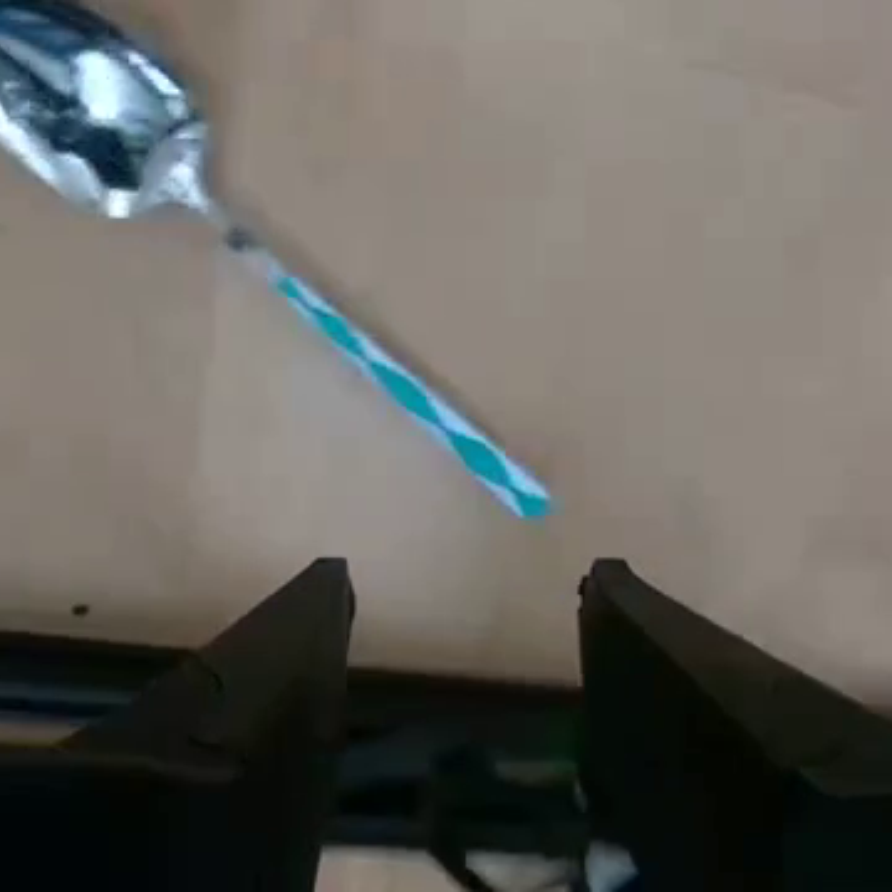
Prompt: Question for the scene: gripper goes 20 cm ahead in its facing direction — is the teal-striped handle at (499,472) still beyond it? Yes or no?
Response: no

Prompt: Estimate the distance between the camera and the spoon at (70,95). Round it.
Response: 16 cm

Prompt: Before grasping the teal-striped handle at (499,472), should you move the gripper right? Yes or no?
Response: yes

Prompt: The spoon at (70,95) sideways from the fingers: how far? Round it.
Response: 8 cm to the left

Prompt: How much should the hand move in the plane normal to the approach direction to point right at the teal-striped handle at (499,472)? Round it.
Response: 2 cm to the right and 3 cm down

